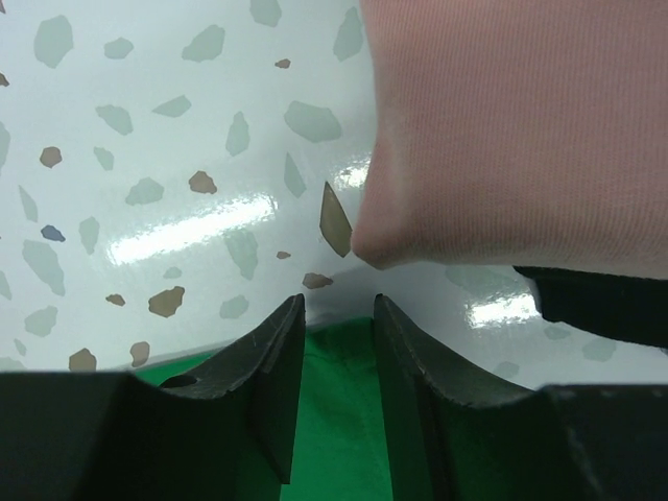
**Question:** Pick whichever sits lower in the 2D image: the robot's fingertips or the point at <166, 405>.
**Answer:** The point at <166, 405>.

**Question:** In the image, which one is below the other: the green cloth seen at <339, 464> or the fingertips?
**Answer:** The green cloth seen at <339, 464>.

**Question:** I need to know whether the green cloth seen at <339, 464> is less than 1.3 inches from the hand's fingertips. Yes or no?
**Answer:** No.

